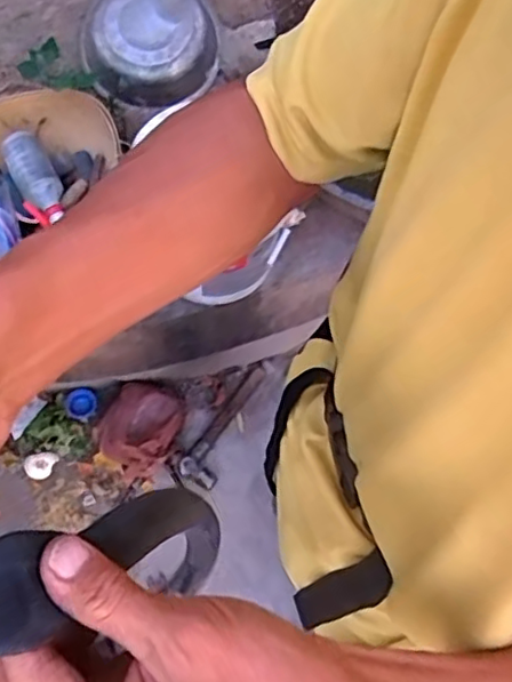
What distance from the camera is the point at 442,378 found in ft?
1.07

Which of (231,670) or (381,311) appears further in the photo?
(381,311)

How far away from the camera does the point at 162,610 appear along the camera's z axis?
10.63 inches

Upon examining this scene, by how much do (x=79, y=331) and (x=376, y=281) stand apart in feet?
0.55

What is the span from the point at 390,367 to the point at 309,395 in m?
0.17

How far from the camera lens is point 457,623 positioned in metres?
0.36

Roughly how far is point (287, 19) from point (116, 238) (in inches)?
43.73

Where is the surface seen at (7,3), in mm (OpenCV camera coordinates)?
(-457, -621, 1195)

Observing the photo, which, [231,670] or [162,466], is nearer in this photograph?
[231,670]

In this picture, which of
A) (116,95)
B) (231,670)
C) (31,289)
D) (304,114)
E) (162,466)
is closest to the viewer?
(231,670)

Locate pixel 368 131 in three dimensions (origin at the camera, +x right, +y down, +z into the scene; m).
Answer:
(0.061, -0.114, 0.368)

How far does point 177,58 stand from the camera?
1160 mm

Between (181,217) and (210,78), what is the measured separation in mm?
964

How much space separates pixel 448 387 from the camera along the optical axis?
32.3cm

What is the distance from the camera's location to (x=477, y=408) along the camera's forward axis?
0.998ft

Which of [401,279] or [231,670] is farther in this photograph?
[401,279]

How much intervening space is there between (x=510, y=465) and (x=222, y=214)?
0.622ft

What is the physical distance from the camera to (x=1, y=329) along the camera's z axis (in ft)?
0.91

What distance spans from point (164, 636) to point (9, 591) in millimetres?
61

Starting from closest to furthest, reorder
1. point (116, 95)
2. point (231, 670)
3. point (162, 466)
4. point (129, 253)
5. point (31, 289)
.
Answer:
1. point (231, 670)
2. point (31, 289)
3. point (129, 253)
4. point (116, 95)
5. point (162, 466)

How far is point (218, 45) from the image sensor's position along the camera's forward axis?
47.06 inches

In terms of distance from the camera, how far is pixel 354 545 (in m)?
0.46

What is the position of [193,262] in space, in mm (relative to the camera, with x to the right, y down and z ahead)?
(-34, -43, 368)
